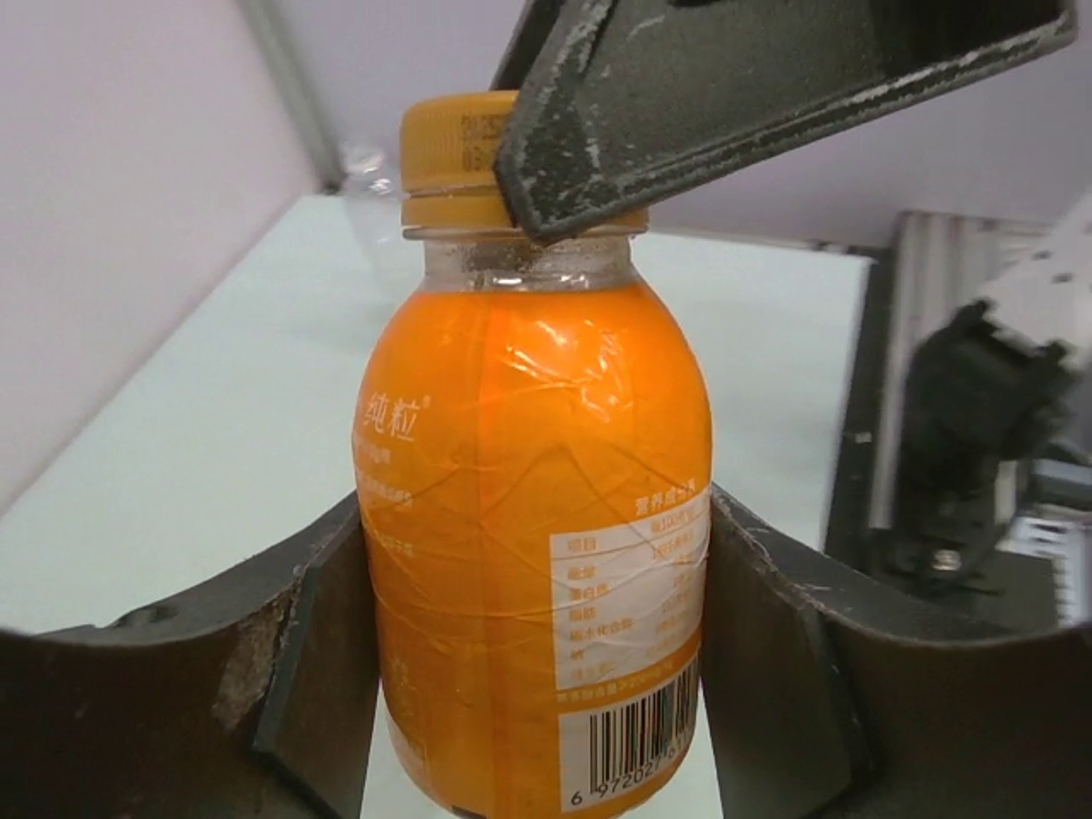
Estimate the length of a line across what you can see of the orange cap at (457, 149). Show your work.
True size ≈ 1.8 cm
Edge pixels: (456, 227), (459, 95)
Apparent size = √((459 − 456)² + (227 − 95)²) = 132 px
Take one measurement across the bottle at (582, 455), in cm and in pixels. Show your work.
True size ≈ 5.8 cm
Edge pixels: (354, 455), (710, 455)
Apparent size = 710 − 354 = 356 px
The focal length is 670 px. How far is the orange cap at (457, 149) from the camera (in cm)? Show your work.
Distance from the camera = focal length × true size ÷ apparent size = 670 × 1.8 ÷ 132 = 9.1 cm
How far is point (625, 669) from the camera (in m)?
0.103
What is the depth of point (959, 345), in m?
0.395
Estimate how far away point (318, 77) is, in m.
0.819
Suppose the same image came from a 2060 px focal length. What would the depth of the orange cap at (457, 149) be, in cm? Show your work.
Distance from the camera = focal length × true size ÷ apparent size = 2060 × 1.8 ÷ 132 = 28.1 cm
